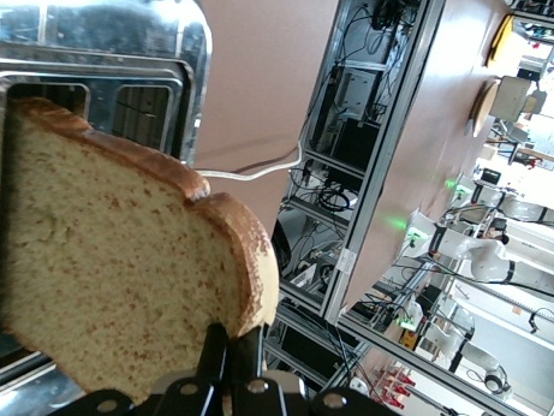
Q: Give a pixel on the bread, and its distance along the optical axis in m. Don't guess: give "unknown" if it isn't shown.
A: 118,262, 0.173m
Q: How much distance separates the camera from the spot at pixel 469,93? [m]
A: about 1.975m
Q: Quick one: depth of the spot at pixel 466,41? [m]
A: about 1.568m
